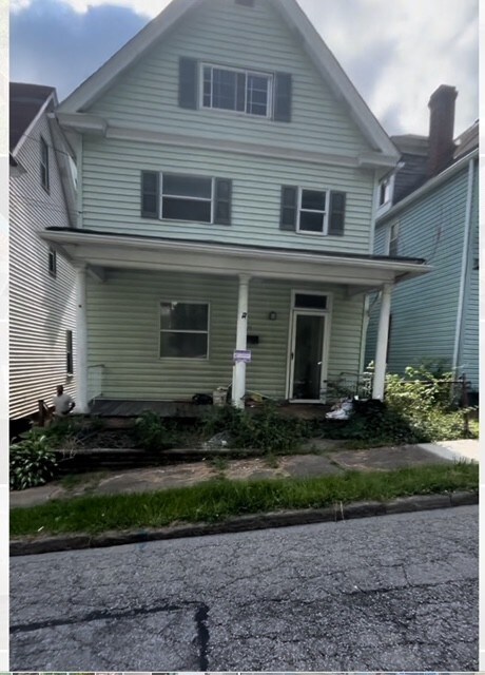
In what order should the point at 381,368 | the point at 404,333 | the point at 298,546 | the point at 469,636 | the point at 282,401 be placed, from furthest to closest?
the point at 404,333
the point at 282,401
the point at 381,368
the point at 298,546
the point at 469,636

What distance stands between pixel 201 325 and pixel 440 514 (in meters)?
4.80

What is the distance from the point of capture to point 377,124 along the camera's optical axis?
6457 mm

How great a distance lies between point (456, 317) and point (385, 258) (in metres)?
3.02

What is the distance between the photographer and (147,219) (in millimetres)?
6105

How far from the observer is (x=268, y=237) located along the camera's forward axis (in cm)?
646

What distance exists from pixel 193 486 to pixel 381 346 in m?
3.97

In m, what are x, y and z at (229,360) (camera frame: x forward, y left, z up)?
(6.60, 0.26, -0.45)

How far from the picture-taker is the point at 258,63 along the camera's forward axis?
6145 mm

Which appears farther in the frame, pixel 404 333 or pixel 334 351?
pixel 404 333

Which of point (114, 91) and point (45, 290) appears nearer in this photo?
point (114, 91)

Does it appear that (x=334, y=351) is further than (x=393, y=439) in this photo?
Yes

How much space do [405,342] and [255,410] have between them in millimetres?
5494

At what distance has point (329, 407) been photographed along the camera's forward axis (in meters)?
6.17

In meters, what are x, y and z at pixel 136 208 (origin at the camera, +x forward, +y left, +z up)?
(6.09, 1.96, 2.39)

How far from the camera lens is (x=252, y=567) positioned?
2096 mm

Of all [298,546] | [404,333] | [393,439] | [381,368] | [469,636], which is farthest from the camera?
[404,333]

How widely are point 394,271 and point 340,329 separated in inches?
67.4

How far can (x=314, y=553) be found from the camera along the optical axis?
2.25 meters

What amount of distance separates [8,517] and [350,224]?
683cm

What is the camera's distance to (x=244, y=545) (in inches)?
93.1

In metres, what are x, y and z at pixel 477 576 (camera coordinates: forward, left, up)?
(2.04, -1.45, -1.48)

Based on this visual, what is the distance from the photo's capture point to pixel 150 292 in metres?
6.33
